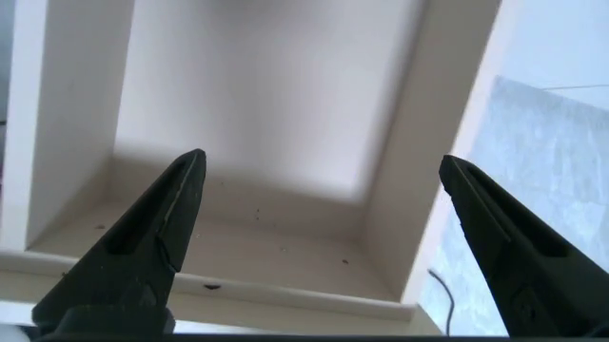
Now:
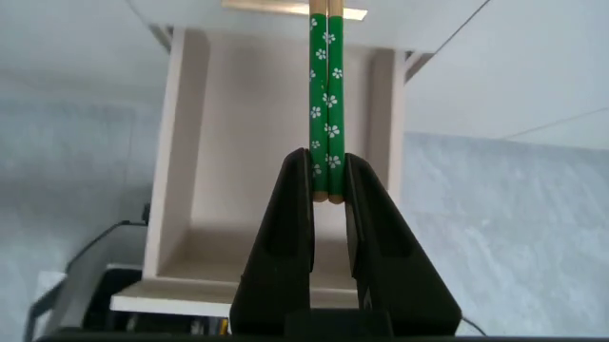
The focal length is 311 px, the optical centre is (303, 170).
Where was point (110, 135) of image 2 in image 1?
out of view
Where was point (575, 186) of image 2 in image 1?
[578, 160]
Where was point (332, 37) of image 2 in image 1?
out of view
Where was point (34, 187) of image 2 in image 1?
out of view
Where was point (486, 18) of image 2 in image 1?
out of view
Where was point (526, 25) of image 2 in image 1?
out of view
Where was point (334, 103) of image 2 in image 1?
moved
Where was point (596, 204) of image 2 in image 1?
[590, 181]
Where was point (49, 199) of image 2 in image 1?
out of view
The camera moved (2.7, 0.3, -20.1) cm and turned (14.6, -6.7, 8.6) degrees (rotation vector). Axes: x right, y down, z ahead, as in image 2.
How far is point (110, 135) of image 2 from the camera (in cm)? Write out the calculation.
Same point in image 1: out of view, so can't triangulate
Depth ≈ 92.9 cm
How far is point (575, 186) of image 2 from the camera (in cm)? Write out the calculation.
Same point in image 1: (578, 160)
Lens distortion: small
With the camera's turn undone = (578, 160) rotated by (-14.6, 6.7, -8.6) degrees = (654, 194)
Disparity in x = 654 − 575 = 79 px
Pixels from centre = 654 − 303 = 351 px
Depth = (focal length × move right − pixels from centre × move ahead) / disparity = (311 × 2.7 − 351 × (-20.1)) / 79 = (839.7 − (-7055.1)) / 79 = 7894.8 / 79 = 99.9 cm
